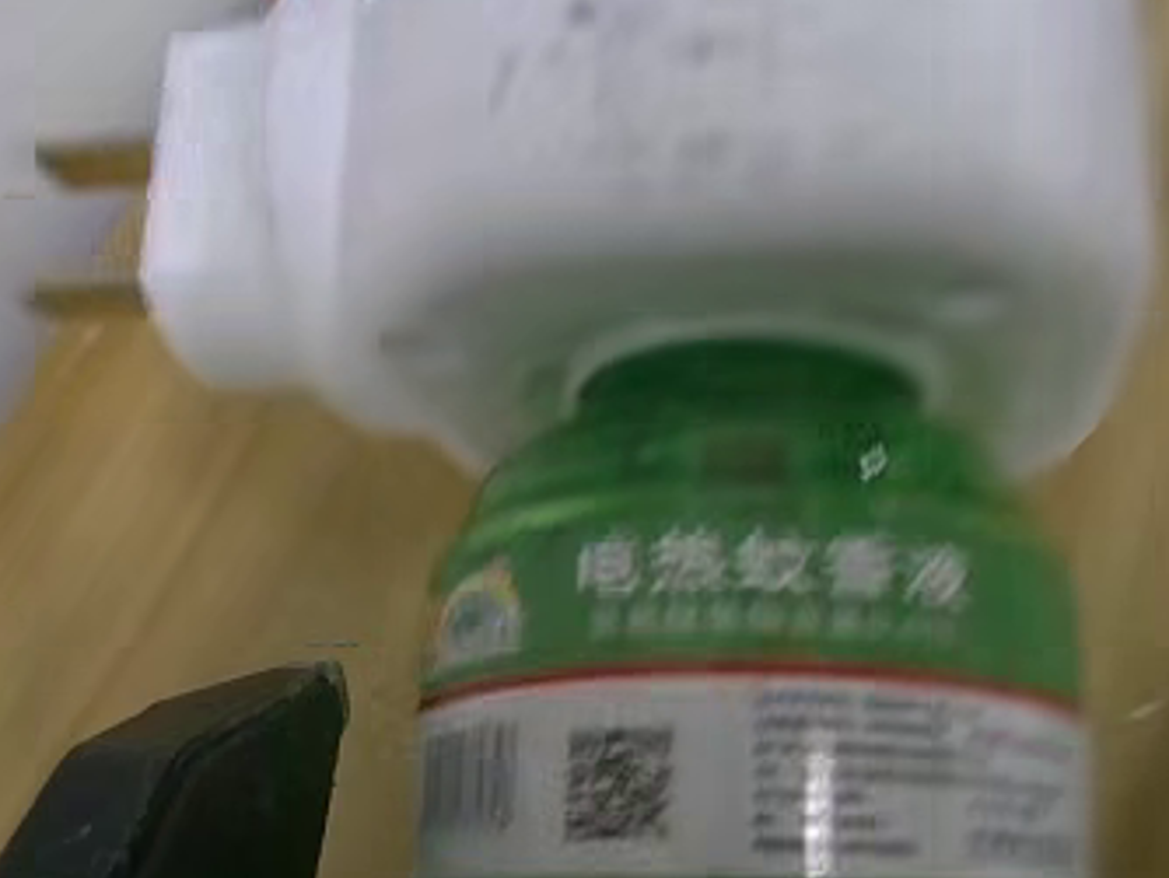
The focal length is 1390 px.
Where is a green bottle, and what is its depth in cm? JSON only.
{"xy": [750, 697], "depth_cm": 7.9}
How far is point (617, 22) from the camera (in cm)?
7.4
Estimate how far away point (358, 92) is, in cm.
8.3
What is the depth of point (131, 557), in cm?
14.3
